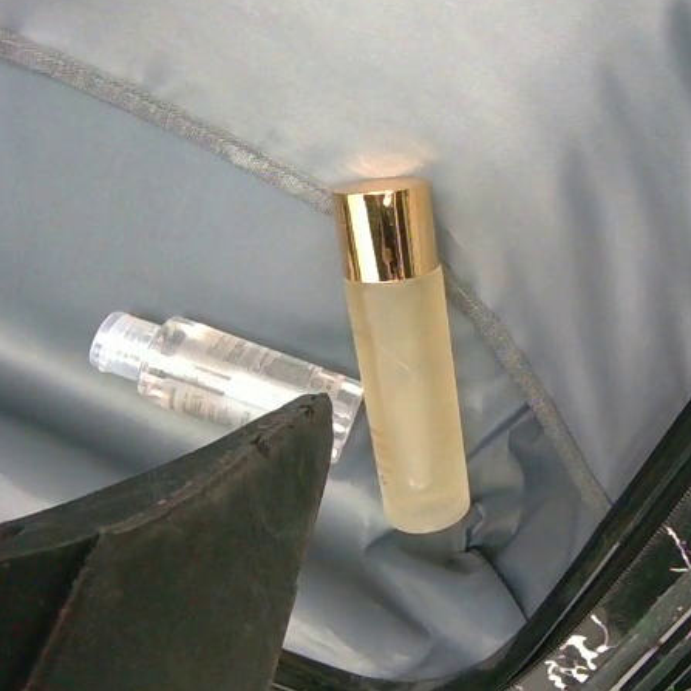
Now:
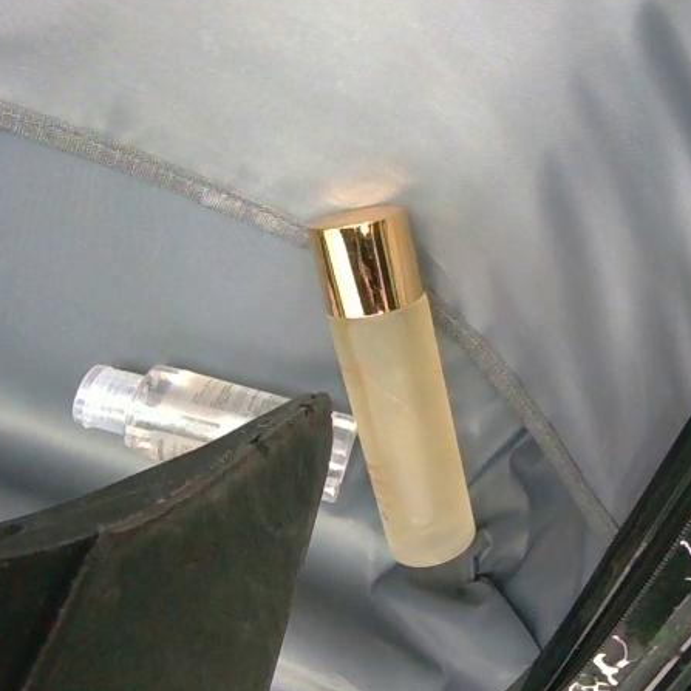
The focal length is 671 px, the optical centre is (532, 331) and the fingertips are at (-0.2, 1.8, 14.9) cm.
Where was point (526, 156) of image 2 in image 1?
[548, 141]
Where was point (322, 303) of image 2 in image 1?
[340, 266]
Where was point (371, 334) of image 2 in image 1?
[385, 301]
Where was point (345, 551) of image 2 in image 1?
[342, 515]
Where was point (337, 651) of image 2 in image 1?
[331, 608]
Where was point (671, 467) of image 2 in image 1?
[665, 451]
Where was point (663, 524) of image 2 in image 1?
[650, 510]
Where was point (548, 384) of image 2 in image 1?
[552, 363]
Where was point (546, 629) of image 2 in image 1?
[532, 601]
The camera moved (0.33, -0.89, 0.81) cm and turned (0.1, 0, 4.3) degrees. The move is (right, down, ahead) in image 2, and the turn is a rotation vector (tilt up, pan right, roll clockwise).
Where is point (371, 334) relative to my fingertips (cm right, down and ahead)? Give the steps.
Same point in image 1: (385, 301)
Lens distortion: small
Corrected for the turn = (385, 301) rotated by (-0.1, 0, -4.3) degrees = (383, 313)
Parallax in y = 313 - 334 = -21 px
Pixels from centre = 313 - 331 = -18 px
Depth = (focal length * move down - pixels from centre * move ahead) / parallax = (671 * (-0.89) - (-18) * 0.81) / (-21) = (-597.19 - (-14.58)) / (-21) = -582.61 / (-21) = 27.7 cm
Right of the camera = (x - centre x) * depth / focal length = (371 - 532) * 27.7 / 671 = -6.6 cm
Down from the camera = (y - centre y) * depth / focal length = (334 - 331) * 27.7 / 671 = 0.1 cm
From the fingertips = (right, down, depth) - fingertips = (-6.6, 0.1, 27.7) - (-0.2, 1.8, 14.9) = (-6.4, -1.7, 12.8) cm
Would the fingertips close on that exact spot? no
